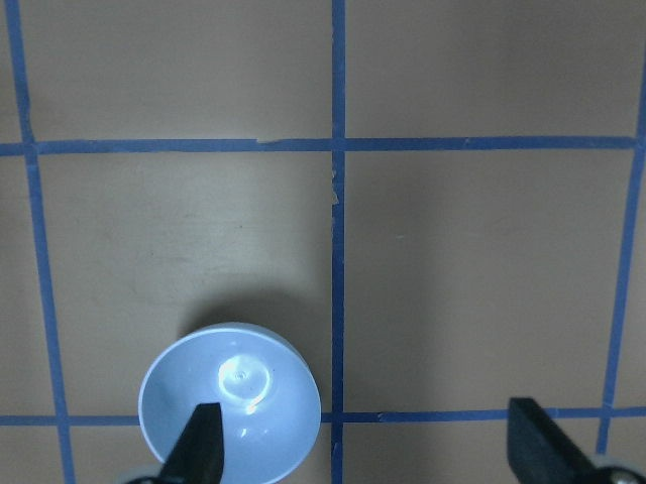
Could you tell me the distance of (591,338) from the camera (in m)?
0.406

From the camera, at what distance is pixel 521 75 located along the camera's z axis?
359 mm

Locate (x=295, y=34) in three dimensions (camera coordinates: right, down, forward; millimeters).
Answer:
(-23, -157, 350)

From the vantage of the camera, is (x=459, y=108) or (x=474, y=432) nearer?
(x=459, y=108)

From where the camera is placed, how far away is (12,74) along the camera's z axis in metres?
0.351

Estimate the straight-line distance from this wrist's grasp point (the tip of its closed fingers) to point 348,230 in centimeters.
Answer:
23.3

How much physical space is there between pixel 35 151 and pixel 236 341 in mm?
218

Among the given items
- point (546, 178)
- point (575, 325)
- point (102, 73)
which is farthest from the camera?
point (575, 325)

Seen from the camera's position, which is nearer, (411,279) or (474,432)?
(411,279)

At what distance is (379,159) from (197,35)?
0.166m

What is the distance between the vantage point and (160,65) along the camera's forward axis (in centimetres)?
35.3

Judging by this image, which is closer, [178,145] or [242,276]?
[178,145]

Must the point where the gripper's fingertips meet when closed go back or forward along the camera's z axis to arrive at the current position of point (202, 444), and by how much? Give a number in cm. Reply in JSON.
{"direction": "back", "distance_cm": 3.7}

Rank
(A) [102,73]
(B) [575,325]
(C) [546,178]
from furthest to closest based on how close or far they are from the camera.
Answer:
(B) [575,325] → (C) [546,178] → (A) [102,73]

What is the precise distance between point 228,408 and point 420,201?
9.60 inches

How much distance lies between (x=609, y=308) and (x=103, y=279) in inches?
16.84

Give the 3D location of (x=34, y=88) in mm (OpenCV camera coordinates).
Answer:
(-221, -118, 354)

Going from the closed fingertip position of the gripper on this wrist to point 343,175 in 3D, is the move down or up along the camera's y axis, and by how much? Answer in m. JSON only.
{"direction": "up", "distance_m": 0.112}

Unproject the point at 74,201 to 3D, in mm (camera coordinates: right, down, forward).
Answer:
(-200, -34, 373)

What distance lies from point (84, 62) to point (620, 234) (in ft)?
1.463

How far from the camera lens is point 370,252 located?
38.7 centimetres

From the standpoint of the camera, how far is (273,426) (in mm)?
403

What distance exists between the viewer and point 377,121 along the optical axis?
1.196 ft

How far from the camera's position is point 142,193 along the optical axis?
0.372 meters

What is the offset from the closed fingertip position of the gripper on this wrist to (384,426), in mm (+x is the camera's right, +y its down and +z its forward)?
(40, 107, 261)

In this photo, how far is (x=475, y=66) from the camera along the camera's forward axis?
1.173ft

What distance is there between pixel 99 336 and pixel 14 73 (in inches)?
8.53
